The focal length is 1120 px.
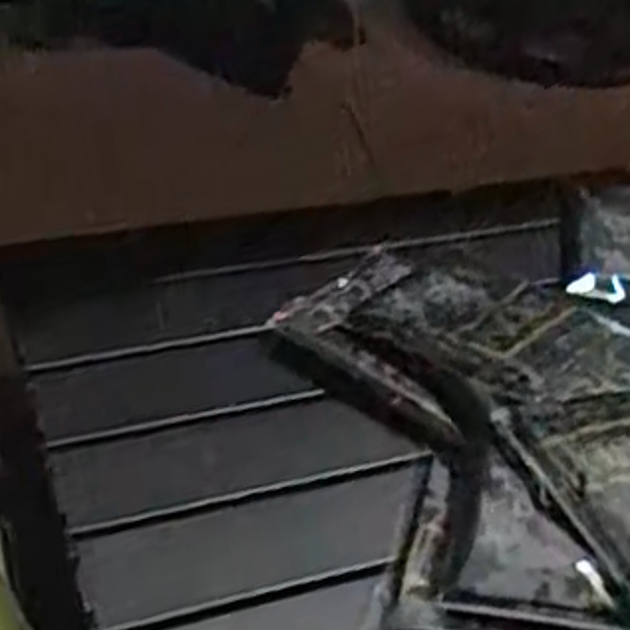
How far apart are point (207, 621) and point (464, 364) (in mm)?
190

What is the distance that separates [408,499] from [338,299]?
0.438 ft

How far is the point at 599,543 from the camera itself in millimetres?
514

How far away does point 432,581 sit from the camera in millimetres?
533

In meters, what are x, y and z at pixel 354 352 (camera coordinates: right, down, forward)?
(0.023, 0.022, 0.647)

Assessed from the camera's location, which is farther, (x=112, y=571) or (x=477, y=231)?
(x=477, y=231)

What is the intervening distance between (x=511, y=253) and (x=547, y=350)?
0.419 feet

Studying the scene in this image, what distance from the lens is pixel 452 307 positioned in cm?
65.5

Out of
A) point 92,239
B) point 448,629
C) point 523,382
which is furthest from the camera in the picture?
point 92,239

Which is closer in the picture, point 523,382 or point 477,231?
point 523,382

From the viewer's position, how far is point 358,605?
54.7 cm

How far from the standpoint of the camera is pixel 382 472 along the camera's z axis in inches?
23.83

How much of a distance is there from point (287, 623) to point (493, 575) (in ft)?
0.328

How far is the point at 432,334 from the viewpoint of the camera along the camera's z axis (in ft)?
2.069

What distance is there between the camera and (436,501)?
22.84 inches

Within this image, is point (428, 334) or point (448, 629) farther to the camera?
point (428, 334)

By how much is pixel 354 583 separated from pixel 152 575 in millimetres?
98

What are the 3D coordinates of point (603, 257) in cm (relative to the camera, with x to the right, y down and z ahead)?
(19.6, -3.9, 76.9)

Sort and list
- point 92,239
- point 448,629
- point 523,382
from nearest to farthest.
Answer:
1. point 448,629
2. point 523,382
3. point 92,239

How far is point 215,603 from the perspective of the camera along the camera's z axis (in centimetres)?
53.9

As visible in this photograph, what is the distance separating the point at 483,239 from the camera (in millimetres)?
758

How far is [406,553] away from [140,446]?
0.151 metres

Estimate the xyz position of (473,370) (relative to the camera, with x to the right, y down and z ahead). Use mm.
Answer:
(85, 29, 602)
